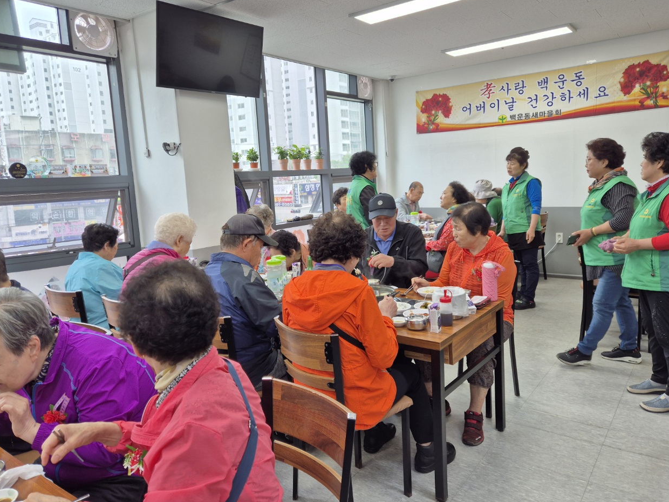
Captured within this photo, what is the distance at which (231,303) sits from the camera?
2196mm

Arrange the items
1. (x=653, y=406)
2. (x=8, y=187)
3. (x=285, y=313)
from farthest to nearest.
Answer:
(x=8, y=187) > (x=653, y=406) > (x=285, y=313)

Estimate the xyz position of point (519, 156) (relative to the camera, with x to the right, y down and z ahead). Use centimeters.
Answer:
(193, -98, 491)

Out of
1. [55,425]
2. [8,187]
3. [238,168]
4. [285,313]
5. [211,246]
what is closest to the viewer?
[55,425]

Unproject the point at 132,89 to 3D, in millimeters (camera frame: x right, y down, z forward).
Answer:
(-1849, -1474, 4306)

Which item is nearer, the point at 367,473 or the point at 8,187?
the point at 367,473

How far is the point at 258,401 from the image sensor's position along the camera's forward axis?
110 cm

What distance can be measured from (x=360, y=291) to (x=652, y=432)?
1895 mm

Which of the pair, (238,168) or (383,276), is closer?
(383,276)

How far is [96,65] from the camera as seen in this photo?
14.1ft

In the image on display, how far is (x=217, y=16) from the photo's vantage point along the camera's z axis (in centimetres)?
393

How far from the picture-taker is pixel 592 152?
3.36 meters

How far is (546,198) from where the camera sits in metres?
6.27

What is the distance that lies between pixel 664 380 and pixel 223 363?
2947 mm

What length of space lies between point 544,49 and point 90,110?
5.26m

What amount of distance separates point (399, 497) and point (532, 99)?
5579 millimetres

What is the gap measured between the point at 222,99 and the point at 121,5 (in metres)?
1.07

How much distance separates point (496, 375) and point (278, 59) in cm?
457

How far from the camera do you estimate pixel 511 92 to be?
630 centimetres

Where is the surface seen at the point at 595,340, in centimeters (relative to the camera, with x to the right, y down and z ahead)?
(183, 63, 331)

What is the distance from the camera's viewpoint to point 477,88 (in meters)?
6.55

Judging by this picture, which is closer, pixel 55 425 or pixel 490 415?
pixel 55 425

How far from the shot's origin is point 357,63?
6.07 metres
